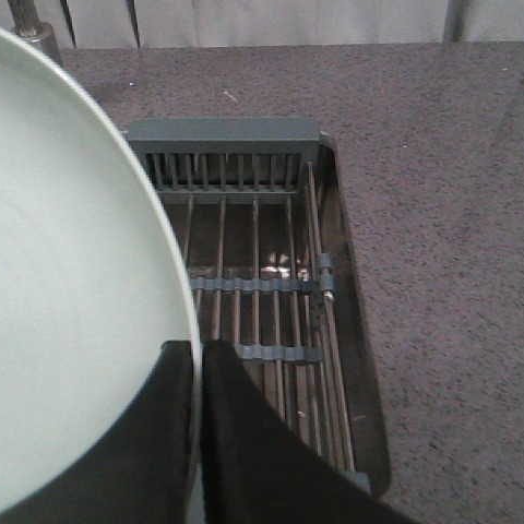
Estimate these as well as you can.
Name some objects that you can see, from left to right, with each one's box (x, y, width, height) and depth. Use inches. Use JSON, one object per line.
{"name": "metal faucet", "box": [9, 0, 53, 66], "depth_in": 19.8}
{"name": "metal dish rack", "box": [128, 119, 262, 377], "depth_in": 21.7}

